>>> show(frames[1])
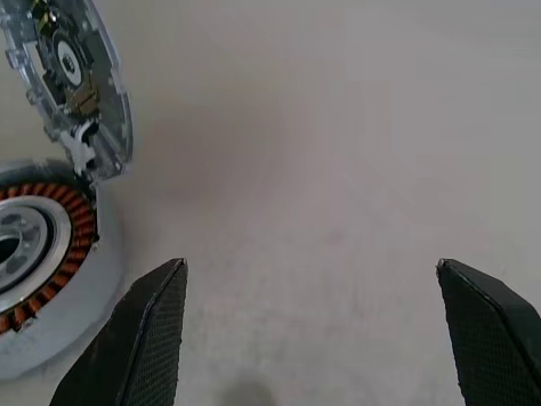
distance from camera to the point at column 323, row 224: 19 centimeters.
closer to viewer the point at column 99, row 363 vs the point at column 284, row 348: The point at column 99, row 363.
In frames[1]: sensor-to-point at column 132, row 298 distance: 8 centimeters.
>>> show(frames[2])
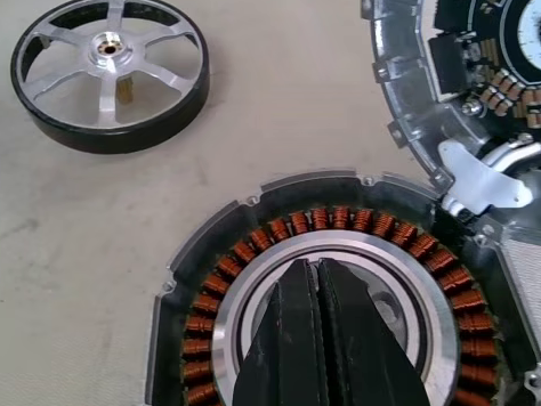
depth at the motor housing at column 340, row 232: 12 centimeters.
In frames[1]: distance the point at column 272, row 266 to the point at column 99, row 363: 11 centimeters.
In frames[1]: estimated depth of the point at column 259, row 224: 19 centimeters.
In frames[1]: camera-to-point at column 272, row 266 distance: 18 centimeters.
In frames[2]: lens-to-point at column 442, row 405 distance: 10 centimeters.
